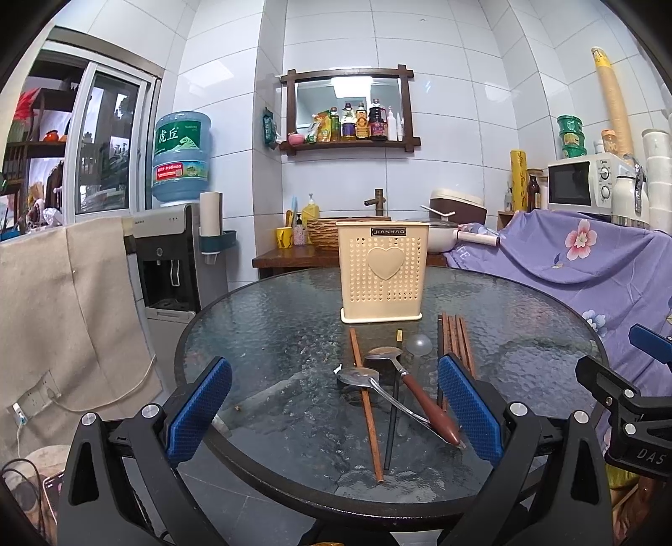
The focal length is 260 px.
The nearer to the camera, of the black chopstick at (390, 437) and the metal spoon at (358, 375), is the black chopstick.
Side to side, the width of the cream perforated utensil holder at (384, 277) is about 13.0 centimetres.
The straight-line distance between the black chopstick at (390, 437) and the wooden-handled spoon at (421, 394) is 5.0 centimetres.
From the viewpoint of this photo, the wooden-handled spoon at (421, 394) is 21.0 centimetres away.
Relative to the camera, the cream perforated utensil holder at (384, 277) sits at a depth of 38.5 centimetres.
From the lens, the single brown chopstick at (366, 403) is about 22.1 centimetres away.
